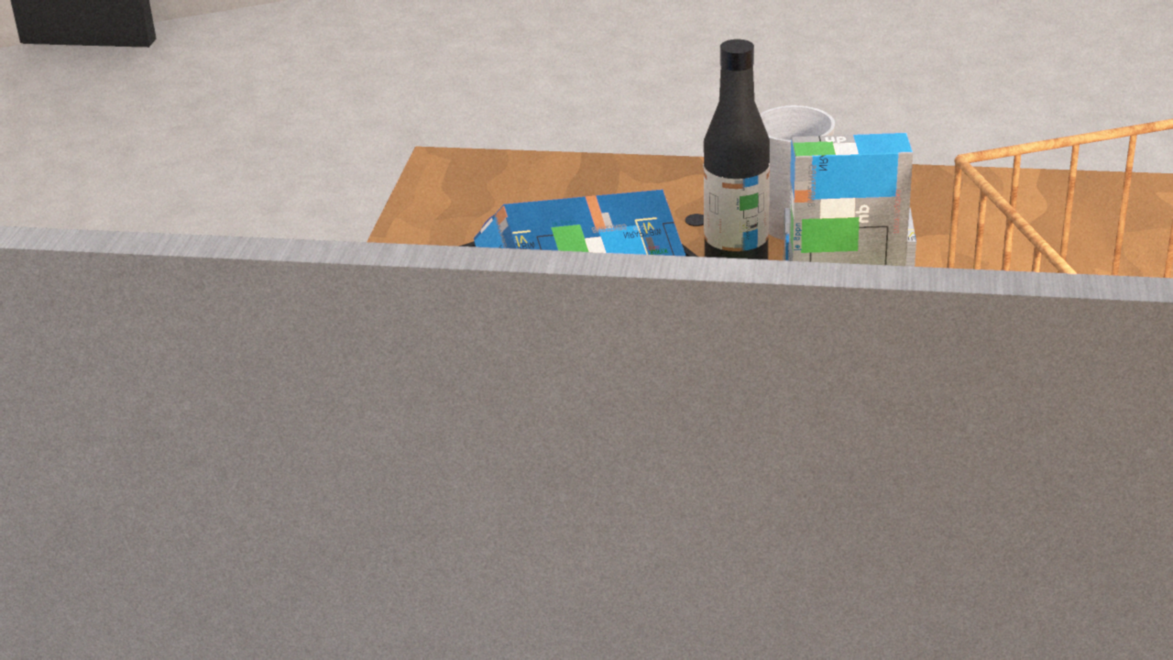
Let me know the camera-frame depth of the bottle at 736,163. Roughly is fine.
Approximately 162 centimeters
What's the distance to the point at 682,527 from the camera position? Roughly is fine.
Approximately 88 centimeters
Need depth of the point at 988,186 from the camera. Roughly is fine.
Approximately 141 centimeters
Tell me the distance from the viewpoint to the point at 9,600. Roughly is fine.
Approximately 98 centimeters
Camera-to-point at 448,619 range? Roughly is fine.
Approximately 93 centimeters
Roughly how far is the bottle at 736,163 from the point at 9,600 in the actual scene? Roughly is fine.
Approximately 84 centimeters
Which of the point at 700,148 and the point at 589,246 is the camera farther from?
The point at 700,148
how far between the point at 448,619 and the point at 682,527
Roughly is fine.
Approximately 14 centimeters
